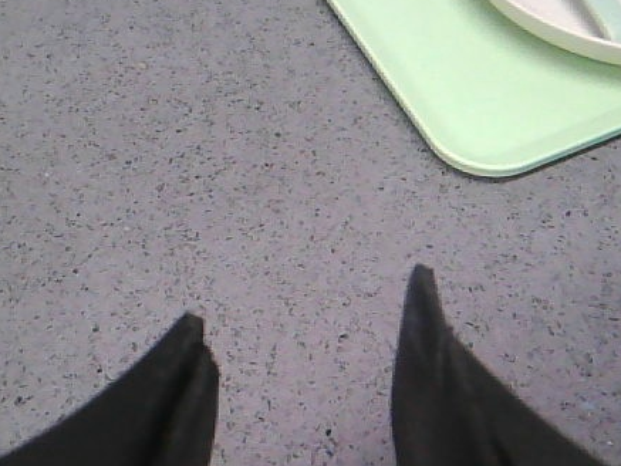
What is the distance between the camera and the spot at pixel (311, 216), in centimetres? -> 33.9
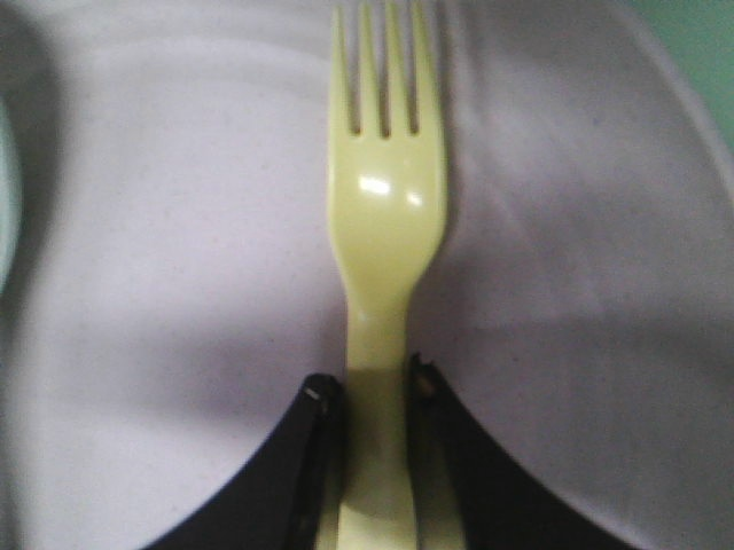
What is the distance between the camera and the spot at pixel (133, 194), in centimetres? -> 12.5
